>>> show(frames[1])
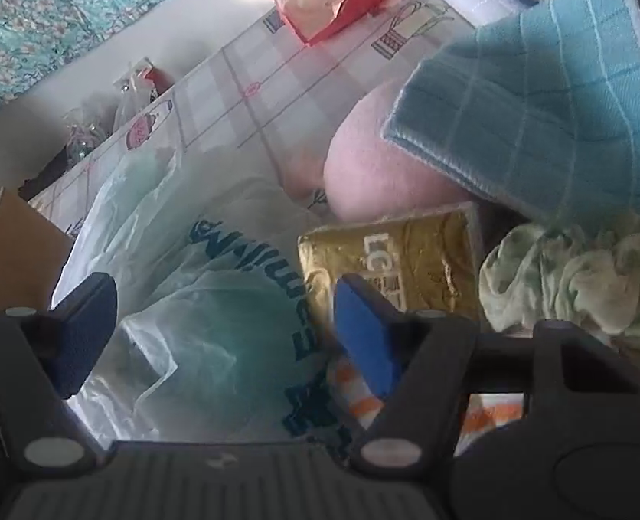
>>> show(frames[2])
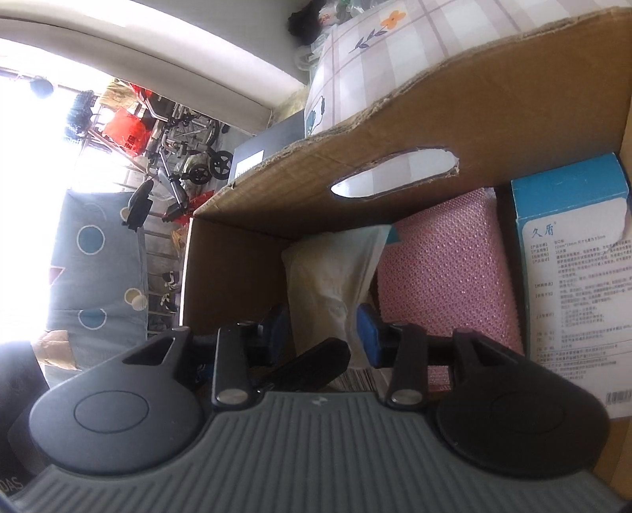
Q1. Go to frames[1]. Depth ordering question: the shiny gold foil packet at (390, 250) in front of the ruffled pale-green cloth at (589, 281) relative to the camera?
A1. no

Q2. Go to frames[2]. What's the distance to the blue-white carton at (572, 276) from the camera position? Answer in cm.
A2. 11.9 centimetres

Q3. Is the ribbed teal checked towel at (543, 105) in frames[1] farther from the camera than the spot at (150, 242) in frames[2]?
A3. no

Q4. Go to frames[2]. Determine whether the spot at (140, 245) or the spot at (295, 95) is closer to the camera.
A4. the spot at (295, 95)

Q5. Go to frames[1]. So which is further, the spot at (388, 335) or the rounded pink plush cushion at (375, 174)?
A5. the rounded pink plush cushion at (375, 174)

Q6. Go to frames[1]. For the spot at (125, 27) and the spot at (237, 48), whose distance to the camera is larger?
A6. the spot at (125, 27)

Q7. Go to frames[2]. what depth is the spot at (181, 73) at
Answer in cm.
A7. 117.8 centimetres

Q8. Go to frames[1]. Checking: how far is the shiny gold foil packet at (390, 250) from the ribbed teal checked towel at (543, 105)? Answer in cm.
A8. 12.6 centimetres

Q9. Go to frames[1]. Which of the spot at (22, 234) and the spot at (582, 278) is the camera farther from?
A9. the spot at (22, 234)

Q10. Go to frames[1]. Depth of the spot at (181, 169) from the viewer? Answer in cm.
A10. 31.4 centimetres

